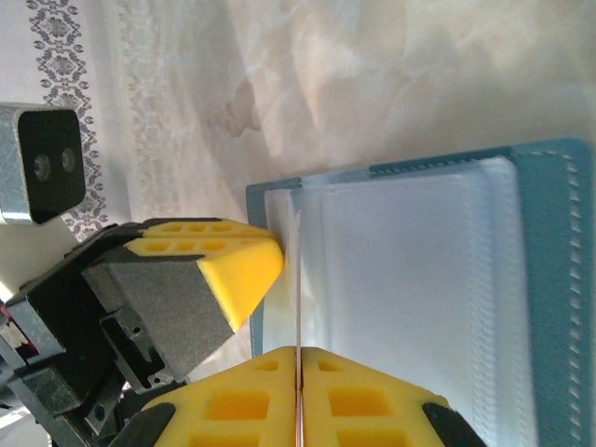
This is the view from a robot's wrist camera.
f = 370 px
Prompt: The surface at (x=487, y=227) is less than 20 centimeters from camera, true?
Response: Yes.

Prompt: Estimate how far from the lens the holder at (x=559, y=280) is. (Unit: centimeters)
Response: Around 7.4 centimeters.

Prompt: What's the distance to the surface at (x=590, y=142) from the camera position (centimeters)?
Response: Roughly 6.8 centimeters from the viewpoint.

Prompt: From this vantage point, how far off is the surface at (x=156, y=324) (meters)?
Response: About 0.146 meters.

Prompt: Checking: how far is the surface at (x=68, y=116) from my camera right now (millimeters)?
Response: The surface at (x=68, y=116) sits about 154 millimeters away.

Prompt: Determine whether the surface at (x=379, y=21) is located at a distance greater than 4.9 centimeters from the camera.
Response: Yes.

